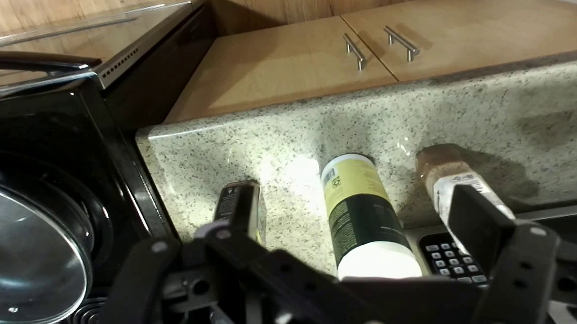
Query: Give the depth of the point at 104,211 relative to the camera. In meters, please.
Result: 0.499
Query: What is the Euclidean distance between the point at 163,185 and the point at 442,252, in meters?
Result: 0.422
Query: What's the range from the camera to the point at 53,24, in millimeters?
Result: 1224
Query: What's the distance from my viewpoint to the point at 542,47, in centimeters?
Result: 61.5
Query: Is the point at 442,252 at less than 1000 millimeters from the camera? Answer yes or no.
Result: Yes
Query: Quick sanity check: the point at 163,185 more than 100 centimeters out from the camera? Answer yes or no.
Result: No
